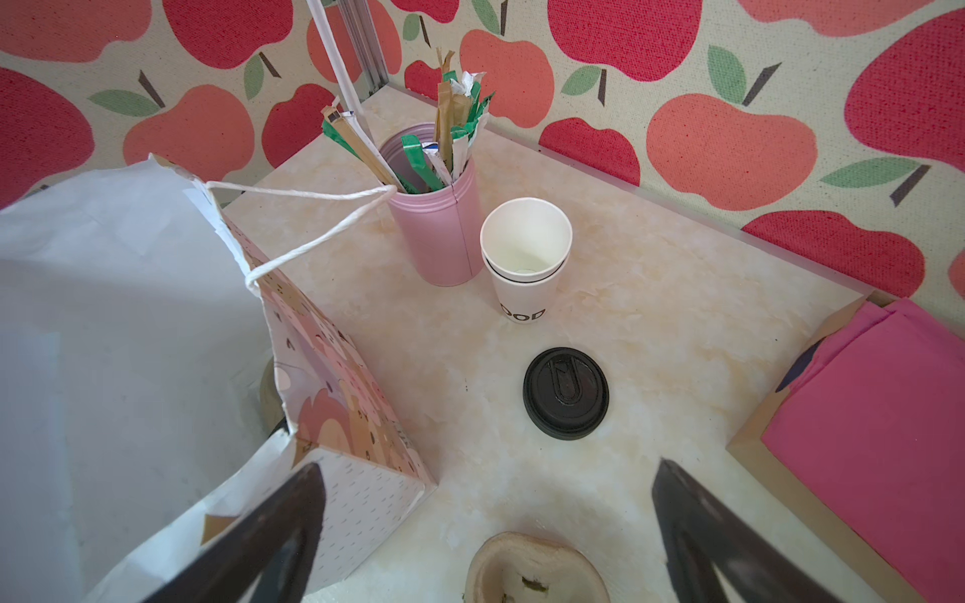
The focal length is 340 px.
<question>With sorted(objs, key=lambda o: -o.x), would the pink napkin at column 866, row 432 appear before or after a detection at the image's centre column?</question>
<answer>Before</answer>
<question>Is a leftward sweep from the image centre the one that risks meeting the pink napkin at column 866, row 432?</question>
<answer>No</answer>
